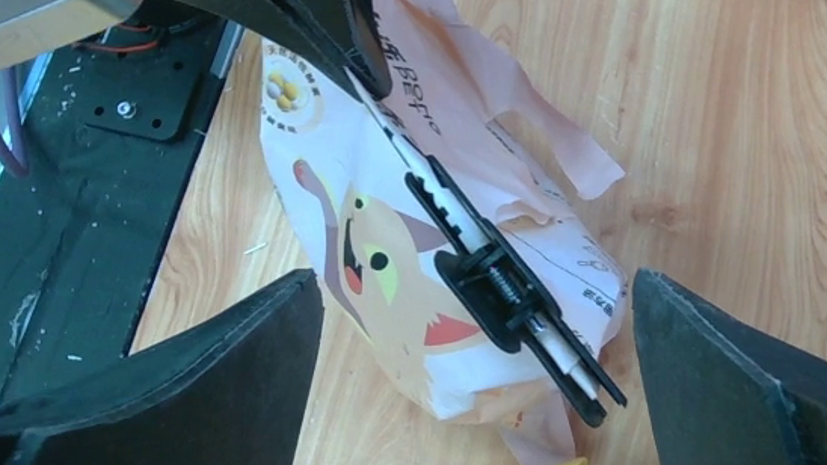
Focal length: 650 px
1. What distance is the cat-printed bag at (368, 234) from the robot's fingertips? [mm]
Around 117 mm to the cat-printed bag.
